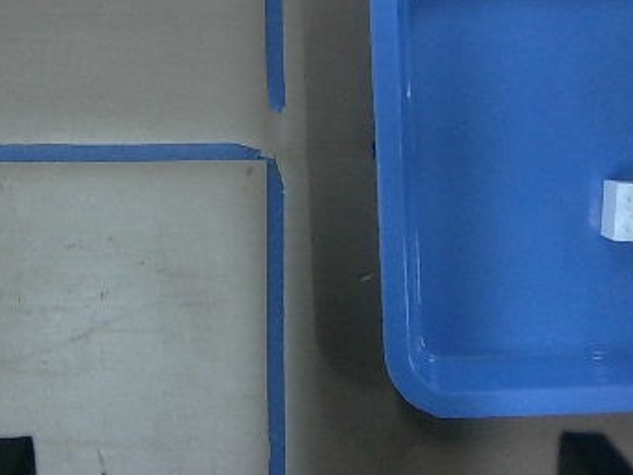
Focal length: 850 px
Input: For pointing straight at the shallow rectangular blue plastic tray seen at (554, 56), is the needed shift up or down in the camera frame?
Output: Up
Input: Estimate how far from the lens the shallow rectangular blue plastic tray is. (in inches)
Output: 19.0 inches
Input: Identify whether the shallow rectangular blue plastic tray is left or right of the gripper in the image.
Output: Right
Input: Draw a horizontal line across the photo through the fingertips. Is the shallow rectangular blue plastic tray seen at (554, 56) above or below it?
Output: Above
